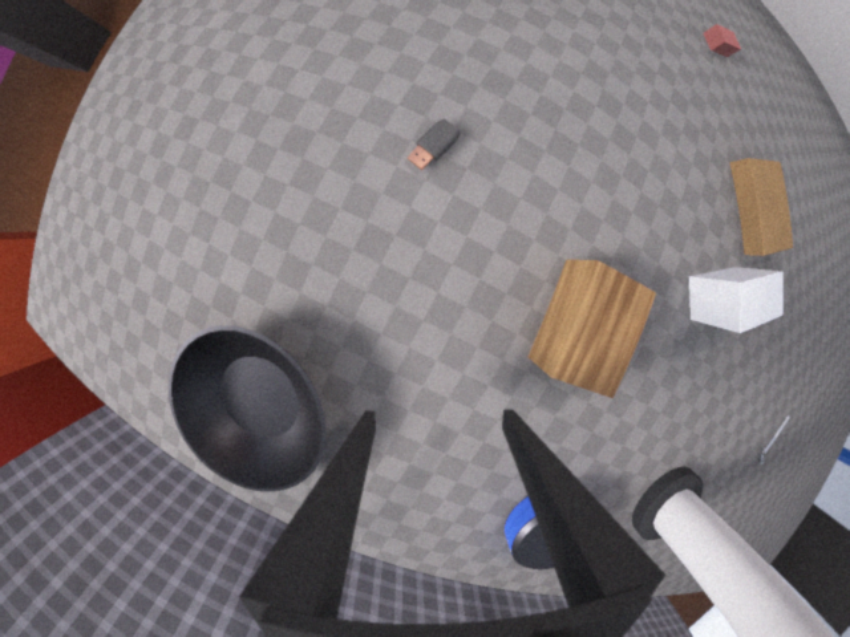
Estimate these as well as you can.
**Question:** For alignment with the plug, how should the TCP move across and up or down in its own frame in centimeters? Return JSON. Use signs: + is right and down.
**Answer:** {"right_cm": -0.1, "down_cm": -16.0}

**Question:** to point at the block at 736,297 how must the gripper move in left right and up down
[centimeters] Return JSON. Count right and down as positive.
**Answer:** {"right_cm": 22.2, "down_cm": -6.9}

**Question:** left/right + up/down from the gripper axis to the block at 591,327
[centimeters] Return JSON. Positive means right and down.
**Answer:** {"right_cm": 9.2, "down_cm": -4.7}

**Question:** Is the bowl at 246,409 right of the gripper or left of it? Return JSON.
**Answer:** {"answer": "left"}

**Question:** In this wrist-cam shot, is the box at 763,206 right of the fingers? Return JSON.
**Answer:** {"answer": true}

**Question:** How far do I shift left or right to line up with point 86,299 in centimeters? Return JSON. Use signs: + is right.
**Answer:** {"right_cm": -33.5}

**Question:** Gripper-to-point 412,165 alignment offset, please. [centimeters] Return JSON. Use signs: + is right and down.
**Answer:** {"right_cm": -1.6, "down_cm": -14.7}

